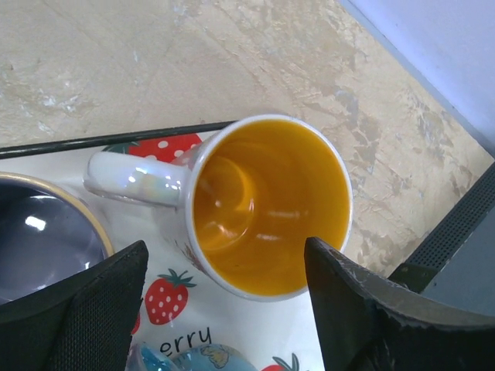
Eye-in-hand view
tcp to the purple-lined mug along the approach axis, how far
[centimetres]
~3.6 cm
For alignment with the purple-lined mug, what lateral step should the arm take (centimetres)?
left by 13.9 cm
